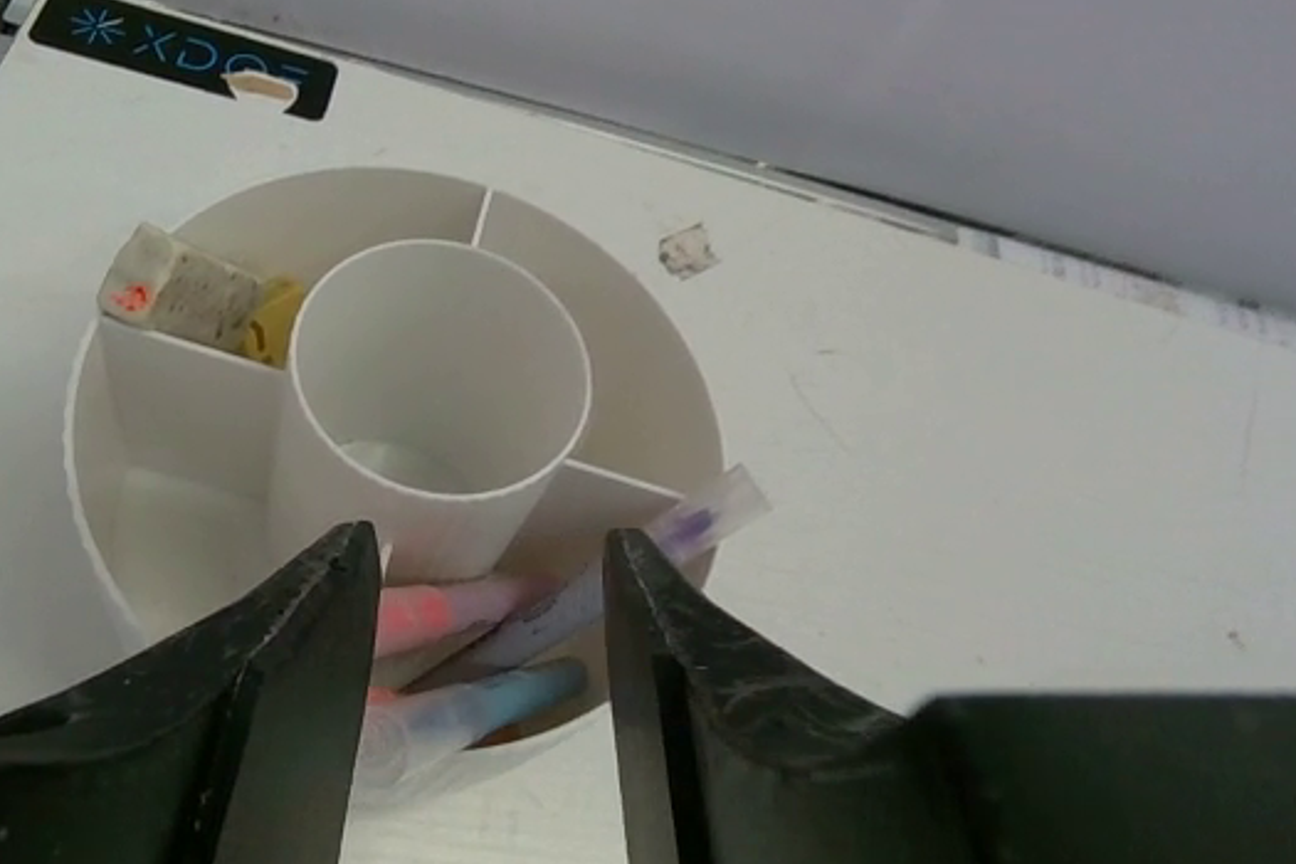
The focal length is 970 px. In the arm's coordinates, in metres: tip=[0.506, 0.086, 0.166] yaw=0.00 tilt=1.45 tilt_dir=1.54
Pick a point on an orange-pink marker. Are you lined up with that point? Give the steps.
Orange-pink marker: pixel (418, 615)
Going straight down, the gripper lands at: (358, 768)
Error right in the image ≈ -0.001 m
Error up in the image ≈ 0.010 m
Image right, in the arm's axes = (cos(yaw), sin(yaw)) = (cos(0.00), sin(0.00)) = (1.000, 0.000)
Image up, in the arm's axes = (-sin(yaw), cos(yaw)) = (0.000, 1.000)
Move = error right · image right + error up · image up = -0.001 · (1.000, 0.000) + 0.010 · (0.000, 1.000) = (-0.001, 0.010) m
Target = tip + move = (0.506, 0.086) + (-0.001, 0.010) = (0.505, 0.096) m
Length of the move = √((-0.001)² + 0.010²) = 0.010 m
Lined up (within 0.02 m)? 0.010 < 0.02, so yes
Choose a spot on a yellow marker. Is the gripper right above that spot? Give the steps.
Yellow marker: pixel (270, 332)
Going straight down, the gripper lands at: (358, 768)
Error right in the image ≈ -0.041 m
Error up in the image ≈ 0.083 m
Image right, in the arm's axes = (cos(yaw), sin(yaw)) = (cos(0.00), sin(0.00)) = (1.000, 0.000)
Image up, in the arm's axes = (-sin(yaw), cos(yaw)) = (0.000, 1.000)
Move = error right · image right + error up · image up = -0.041 · (1.000, 0.000) + 0.083 · (0.000, 1.000) = (-0.041, 0.083) m
Target = tip + move = (0.506, 0.086) + (-0.041, 0.083) = (0.465, 0.169) m
Length of the move = √((-0.041)² + 0.083²) = 0.093 m
Lined up (within 0.02 m)? 0.093 ≥ 0.02, so no
